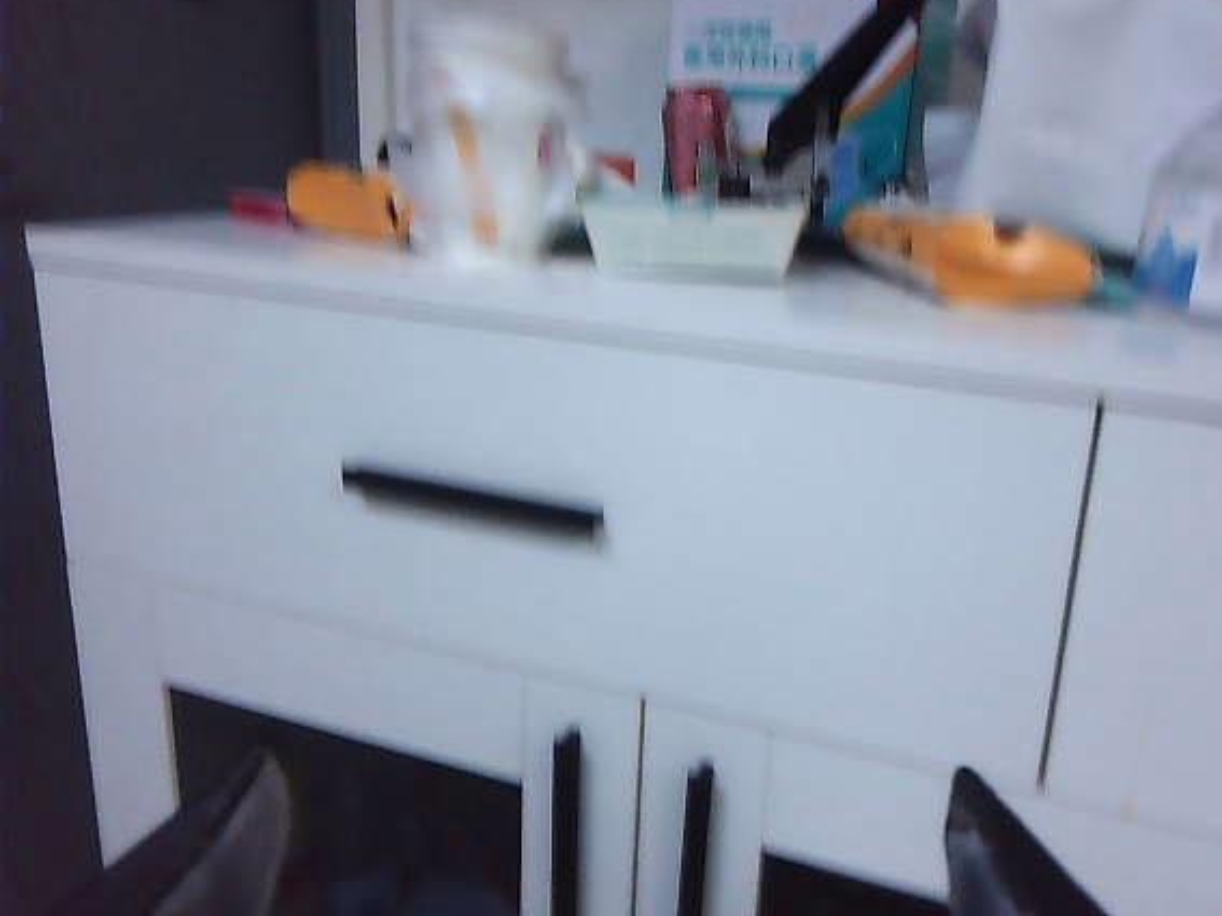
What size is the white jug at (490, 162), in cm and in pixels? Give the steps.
Real span: about 12.1 cm
Edge pixels: (478, 243), (512, 24)
Span in the image = sqrt((512 - 478)^2 + (243 - 24)^2) = 222 px
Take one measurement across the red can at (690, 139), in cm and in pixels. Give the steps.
Real span: about 5.7 cm
Edge pixels: (664, 139), (727, 139)
Span in the image = 727 - 664 = 63 px
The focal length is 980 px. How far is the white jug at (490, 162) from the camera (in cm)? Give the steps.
Distance = focal length * real span / span in the image = 980 * 12.1 / 222 = 53.4 cm
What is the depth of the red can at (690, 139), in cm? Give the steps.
Distance = focal length * real span / span in the image = 980 * 5.7 / 63 = 88.7 cm
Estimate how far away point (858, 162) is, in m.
0.85
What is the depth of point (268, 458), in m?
0.56
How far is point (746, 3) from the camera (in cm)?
89.6
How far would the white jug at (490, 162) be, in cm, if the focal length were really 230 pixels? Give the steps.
Distance = focal length * real span / span in the image = 230 * 12.1 / 222 = 12.5 cm
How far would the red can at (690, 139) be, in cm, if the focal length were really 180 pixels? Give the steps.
Distance = focal length * real span / span in the image = 180 * 5.7 / 63 = 16.3 cm
